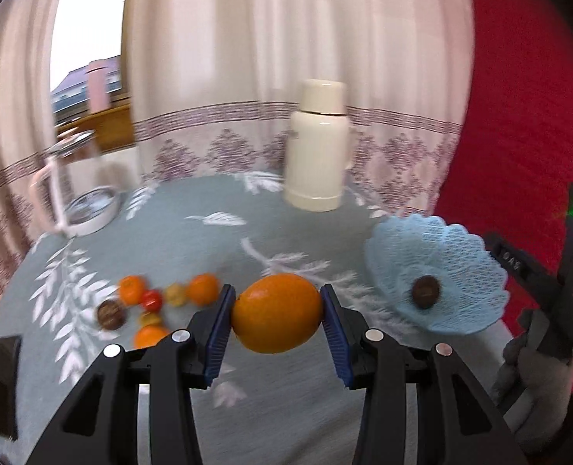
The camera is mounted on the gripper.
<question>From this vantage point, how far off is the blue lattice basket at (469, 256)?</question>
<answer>approximately 293 mm</answer>
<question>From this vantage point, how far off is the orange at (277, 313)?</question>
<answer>approximately 96 mm</answer>
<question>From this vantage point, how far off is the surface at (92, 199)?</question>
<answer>approximately 394 mm</answer>
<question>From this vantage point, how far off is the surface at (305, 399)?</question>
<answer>approximately 176 mm</answer>
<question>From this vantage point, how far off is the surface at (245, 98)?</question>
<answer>approximately 521 mm</answer>
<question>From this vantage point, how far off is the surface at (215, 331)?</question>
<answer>approximately 80 mm</answer>
